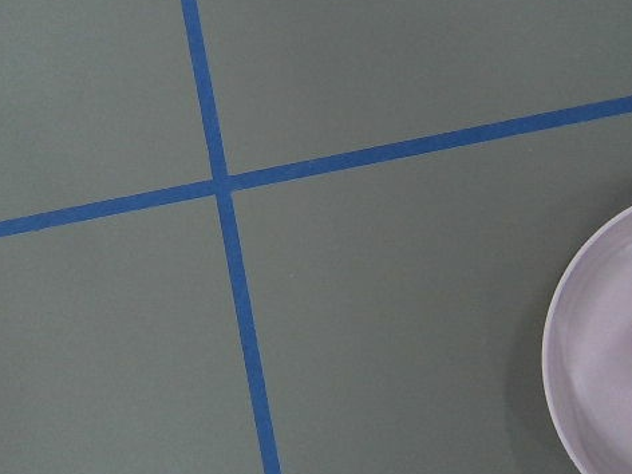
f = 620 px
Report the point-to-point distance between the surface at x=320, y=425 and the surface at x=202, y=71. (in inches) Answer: 9.3 inches
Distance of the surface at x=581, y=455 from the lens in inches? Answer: 13.8 inches
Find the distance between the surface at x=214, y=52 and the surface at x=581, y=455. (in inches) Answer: 13.0 inches
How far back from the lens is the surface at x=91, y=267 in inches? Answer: 16.0 inches
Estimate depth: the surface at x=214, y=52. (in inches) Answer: 15.8 inches
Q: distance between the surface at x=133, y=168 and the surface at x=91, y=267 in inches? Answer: 2.7 inches
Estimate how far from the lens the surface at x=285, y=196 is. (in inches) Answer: 15.6 inches
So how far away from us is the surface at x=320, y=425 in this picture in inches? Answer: 15.3 inches
